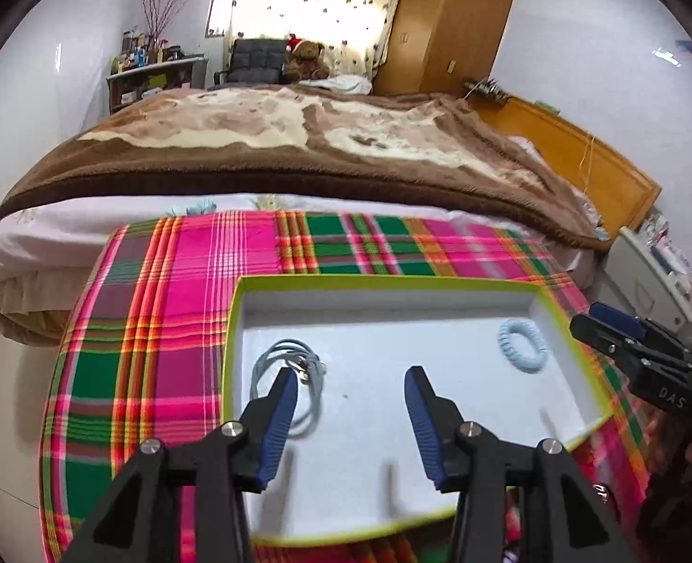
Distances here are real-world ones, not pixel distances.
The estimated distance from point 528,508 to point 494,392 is 5.8 inches.
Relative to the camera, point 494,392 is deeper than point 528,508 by 5.2 inches.
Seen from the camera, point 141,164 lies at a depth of 13.5 inches.
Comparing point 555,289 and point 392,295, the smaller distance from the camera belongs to point 392,295.
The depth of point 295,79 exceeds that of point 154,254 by 62.4 inches.
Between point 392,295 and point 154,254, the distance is 8.1 inches.
